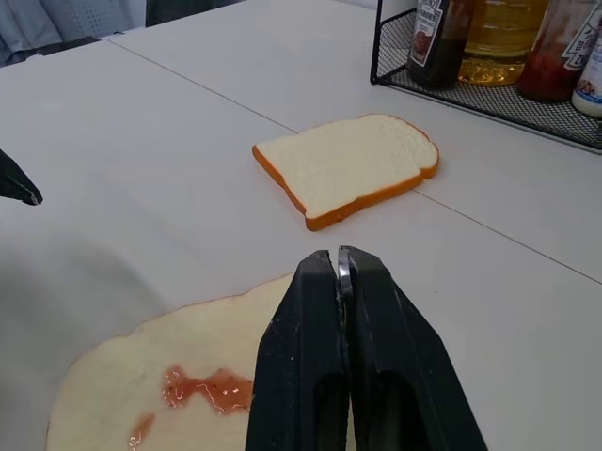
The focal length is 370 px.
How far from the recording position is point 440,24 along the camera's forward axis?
368 millimetres

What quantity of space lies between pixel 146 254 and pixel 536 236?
0.264 metres

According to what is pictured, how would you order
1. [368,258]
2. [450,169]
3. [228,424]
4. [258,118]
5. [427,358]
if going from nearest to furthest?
[427,358] < [368,258] < [228,424] < [450,169] < [258,118]

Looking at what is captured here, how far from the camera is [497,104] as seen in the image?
38.2cm

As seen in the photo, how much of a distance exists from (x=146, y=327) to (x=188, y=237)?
0.077 meters

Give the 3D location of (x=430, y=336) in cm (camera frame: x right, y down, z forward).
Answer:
(2.4, 2.0, 6.7)

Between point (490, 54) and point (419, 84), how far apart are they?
0.252 feet

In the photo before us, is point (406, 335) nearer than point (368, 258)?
Yes

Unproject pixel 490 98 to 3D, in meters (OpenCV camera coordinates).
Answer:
(0.209, -0.140, 0.395)

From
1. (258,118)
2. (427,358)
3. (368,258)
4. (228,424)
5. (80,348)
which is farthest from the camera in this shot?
(258,118)

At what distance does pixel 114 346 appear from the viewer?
188 millimetres

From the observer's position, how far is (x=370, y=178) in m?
0.283

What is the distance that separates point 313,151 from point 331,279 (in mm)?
244

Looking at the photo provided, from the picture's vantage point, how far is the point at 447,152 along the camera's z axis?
0.327m

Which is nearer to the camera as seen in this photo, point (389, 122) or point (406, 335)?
point (406, 335)

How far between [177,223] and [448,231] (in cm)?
19.1

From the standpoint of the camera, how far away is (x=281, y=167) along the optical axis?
11.64 inches

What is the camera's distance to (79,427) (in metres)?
0.160

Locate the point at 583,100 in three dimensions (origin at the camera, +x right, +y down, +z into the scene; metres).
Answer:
(0.280, -0.125, 0.357)

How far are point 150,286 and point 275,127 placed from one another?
0.673 ft

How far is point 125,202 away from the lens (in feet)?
0.941

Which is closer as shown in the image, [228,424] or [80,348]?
[228,424]

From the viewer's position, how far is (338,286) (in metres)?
0.082
